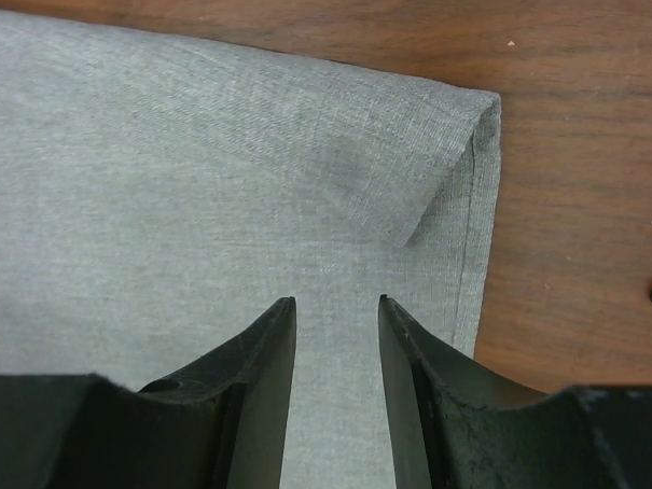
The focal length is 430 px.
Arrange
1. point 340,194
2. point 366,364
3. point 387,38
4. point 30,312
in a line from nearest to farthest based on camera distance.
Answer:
point 387,38 < point 340,194 < point 366,364 < point 30,312

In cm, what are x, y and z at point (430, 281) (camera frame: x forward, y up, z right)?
(18.9, -1.7, 4.7)

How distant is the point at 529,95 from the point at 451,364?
0.382 feet

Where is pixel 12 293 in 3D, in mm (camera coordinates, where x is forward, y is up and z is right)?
(261, -30, -191)

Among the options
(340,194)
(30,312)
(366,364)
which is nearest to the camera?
(340,194)

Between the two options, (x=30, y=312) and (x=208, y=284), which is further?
(x=30, y=312)

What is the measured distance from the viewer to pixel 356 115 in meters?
0.161

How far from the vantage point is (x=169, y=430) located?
4.7 centimetres

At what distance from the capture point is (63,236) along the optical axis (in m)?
0.234

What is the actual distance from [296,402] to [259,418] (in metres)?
0.157

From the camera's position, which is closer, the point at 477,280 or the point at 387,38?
the point at 387,38

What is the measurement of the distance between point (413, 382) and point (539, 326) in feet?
0.425

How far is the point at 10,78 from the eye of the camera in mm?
206

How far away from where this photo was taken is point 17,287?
0.844 feet

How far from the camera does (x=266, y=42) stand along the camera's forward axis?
6.78 inches

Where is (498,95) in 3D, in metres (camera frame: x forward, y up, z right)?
(0.154, 0.055, 0.063)

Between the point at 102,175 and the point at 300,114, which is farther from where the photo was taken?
the point at 102,175

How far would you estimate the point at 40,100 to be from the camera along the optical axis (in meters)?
0.207

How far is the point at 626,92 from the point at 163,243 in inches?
8.25

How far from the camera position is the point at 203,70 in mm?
172

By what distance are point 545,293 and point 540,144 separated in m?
0.063

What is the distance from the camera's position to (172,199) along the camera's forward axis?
20.8 cm

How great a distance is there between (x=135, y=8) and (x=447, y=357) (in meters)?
0.187
